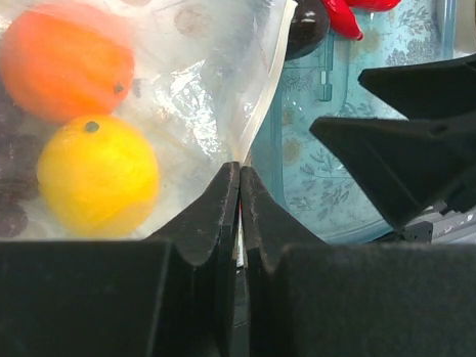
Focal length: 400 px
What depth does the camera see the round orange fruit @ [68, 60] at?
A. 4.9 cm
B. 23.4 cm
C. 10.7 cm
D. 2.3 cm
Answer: B. 23.4 cm
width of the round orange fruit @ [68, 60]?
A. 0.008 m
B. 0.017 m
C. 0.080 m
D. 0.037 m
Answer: C. 0.080 m
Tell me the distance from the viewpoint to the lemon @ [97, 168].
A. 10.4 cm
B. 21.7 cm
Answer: B. 21.7 cm
